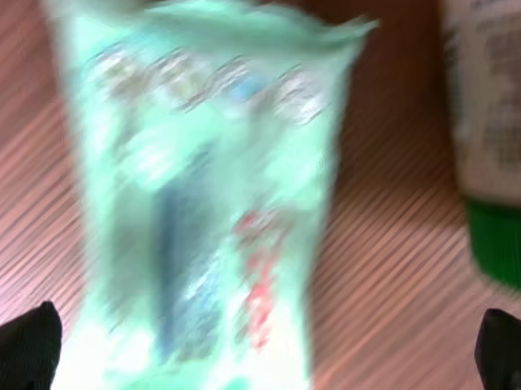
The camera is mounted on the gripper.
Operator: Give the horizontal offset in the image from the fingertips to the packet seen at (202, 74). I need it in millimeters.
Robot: That's 19 mm left.
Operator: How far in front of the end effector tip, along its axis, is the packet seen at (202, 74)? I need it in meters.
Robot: I'd say 0.051 m.
